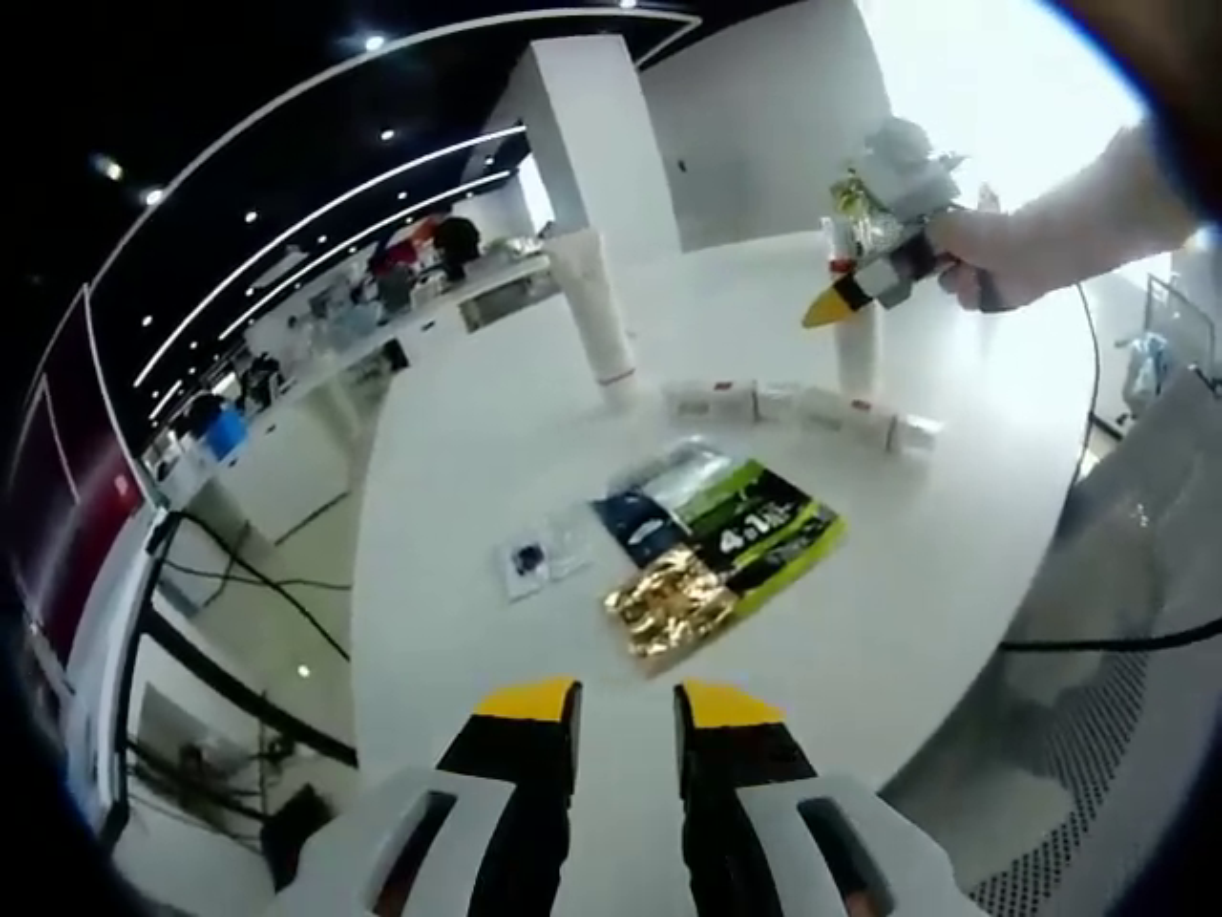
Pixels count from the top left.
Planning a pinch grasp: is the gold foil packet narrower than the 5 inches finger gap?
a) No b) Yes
b) Yes
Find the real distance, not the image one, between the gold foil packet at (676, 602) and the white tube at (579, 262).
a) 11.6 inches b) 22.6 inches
a) 11.6 inches
